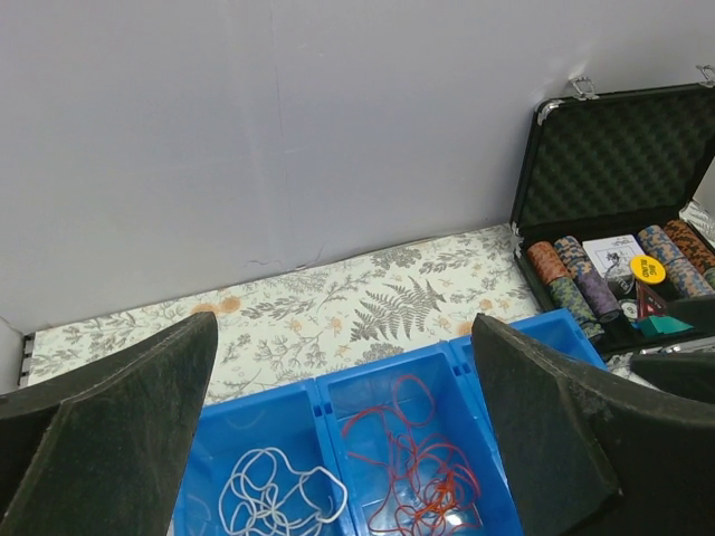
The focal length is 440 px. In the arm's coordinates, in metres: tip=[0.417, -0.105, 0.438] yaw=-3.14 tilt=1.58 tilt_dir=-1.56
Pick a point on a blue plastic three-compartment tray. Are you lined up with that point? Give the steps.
Blue plastic three-compartment tray: pixel (302, 418)
Spot straight below the gripper: (345, 516)
Error right in the picture ≈ -0.050 m
Error up in the picture ≈ 0.109 m
Picture right, in the arm's axes = (cos(yaw), sin(yaw)) = (cos(-3.14), sin(-3.14)) = (-1.000, -0.002)
Picture up, in the arm's axes = (-sin(yaw), cos(yaw)) = (0.002, -1.000)
Move = error right × picture right + error up × picture up = -0.050 × (-1.000, -0.002) + 0.109 × (0.002, -1.000) = (0.050, -0.109) m
New position = tip + move = (0.417, -0.105) + (0.050, -0.109) = (0.467, -0.214) m
Distance to move = √(0.050² + (-0.109)²) = 0.120 m
Lined up (within 0.02 m)? 0.120 ≥ 0.02, so no
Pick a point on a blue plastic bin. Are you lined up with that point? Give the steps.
Blue plastic bin: pixel (554, 328)
Spot straight below the gripper: (345, 516)
Error right in the picture ≈ 0.242 m
Error up in the picture ≈ 0.200 m
Picture right, in the arm's axes = (cos(yaw), sin(yaw)) = (cos(-3.14), sin(-3.14)) = (-1.000, -0.002)
Picture up, in the arm's axes = (-sin(yaw), cos(yaw)) = (0.002, -1.000)
Move = error right × picture right + error up × picture up = 0.242 × (-1.000, -0.002) + 0.200 × (0.002, -1.000) = (-0.242, -0.200) m
New position = tip + move = (0.417, -0.105) + (-0.242, -0.200) = (0.175, -0.305) m
Distance to move = √((-0.242)² + (-0.200)²) = 0.314 m
Lined up (within 0.02 m)? 0.314 ≥ 0.02, so no
